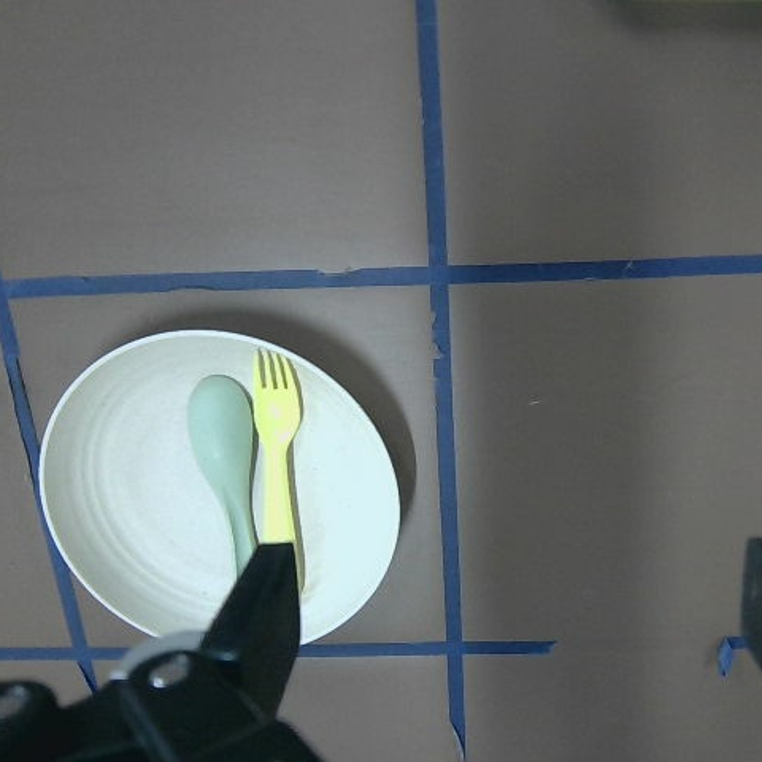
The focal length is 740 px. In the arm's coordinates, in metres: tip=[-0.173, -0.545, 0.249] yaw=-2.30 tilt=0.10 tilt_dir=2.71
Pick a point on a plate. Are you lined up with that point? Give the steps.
Plate: pixel (119, 478)
Where the gripper would land: (482, 312)
Gap right in the picture ≈ -0.214 m
Gap up in the picture ≈ -0.096 m
Picture right, in the arm's axes = (cos(yaw), sin(yaw)) = (cos(-2.30), sin(-2.30)) = (-0.666, -0.746)
Picture up, in the arm's axes = (-sin(yaw), cos(yaw)) = (0.746, -0.666)
Move = gap right * picture right + gap up * picture up = -0.214 * (-0.666, -0.746) + (-0.096) * (0.746, -0.666) = (0.071, 0.224) m
Goal = tip + move = (-0.173, -0.545) + (0.071, 0.224) = (-0.102, -0.321) m
Length of the move = sqrt(0.071^2 + 0.224^2) = 0.235 m
Lined up (within 0.02 m)? 0.235 >= 0.02, so no
